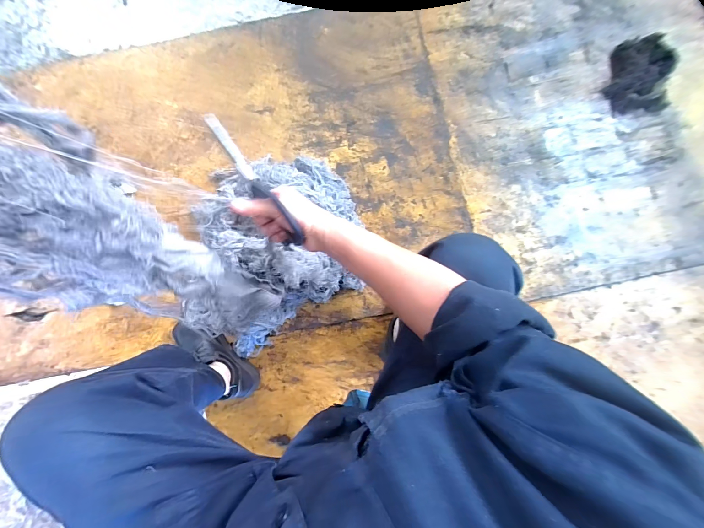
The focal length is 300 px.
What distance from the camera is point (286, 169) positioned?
822mm

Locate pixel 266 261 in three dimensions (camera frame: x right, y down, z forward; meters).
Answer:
(-0.189, -0.006, 0.668)

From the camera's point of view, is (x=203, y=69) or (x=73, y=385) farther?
(x=203, y=69)

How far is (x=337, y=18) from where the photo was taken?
3.283 feet

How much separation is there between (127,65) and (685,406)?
1880 millimetres

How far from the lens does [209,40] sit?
985 mm

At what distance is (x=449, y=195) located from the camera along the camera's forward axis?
905mm

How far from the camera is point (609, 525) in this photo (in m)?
0.149

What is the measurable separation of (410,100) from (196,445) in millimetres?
1040

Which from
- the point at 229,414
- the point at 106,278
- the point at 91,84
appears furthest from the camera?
the point at 91,84

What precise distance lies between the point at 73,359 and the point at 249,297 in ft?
2.299

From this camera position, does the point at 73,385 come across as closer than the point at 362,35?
Yes

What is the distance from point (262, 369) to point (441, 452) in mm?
701

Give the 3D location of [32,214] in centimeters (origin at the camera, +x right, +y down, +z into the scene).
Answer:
(-29.4, -4.5, 27.9)

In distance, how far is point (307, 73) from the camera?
983 millimetres

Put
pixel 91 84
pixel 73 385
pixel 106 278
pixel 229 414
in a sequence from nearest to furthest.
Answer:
1. pixel 106 278
2. pixel 73 385
3. pixel 229 414
4. pixel 91 84

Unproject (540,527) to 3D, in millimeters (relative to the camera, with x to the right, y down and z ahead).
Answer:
(97, 136, 157)

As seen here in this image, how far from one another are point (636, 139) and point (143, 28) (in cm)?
166.5

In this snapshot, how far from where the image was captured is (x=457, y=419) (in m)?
0.228

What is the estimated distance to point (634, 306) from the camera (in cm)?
83.8

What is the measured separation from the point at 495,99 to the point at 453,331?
101.5 cm

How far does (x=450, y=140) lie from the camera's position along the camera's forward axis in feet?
3.116

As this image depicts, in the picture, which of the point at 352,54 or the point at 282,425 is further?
the point at 352,54
